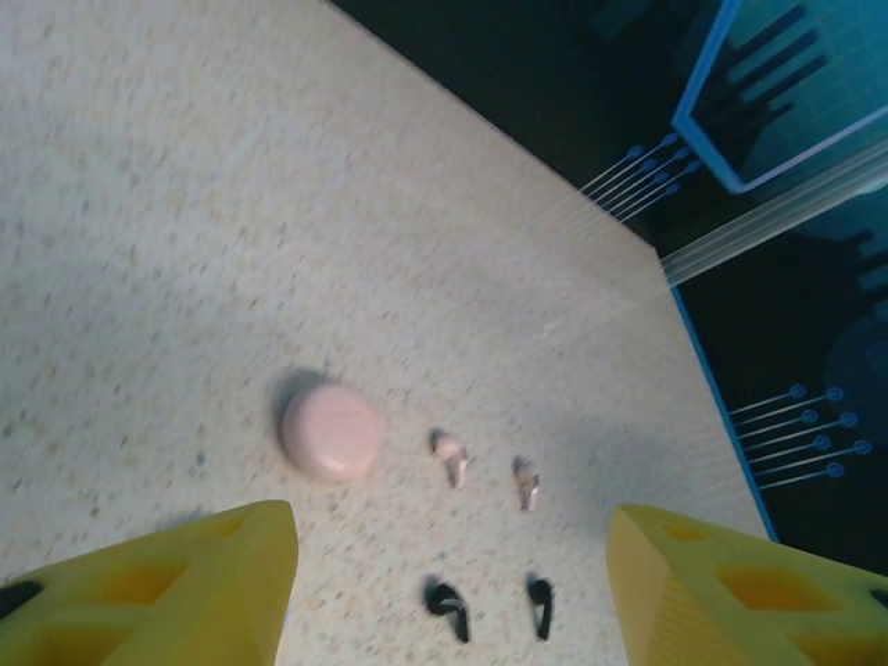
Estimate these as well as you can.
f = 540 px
The camera depth at the round pink charging case is twenty-five centimetres.
To grasp the round pink charging case, the gripper must open about five centimetres.
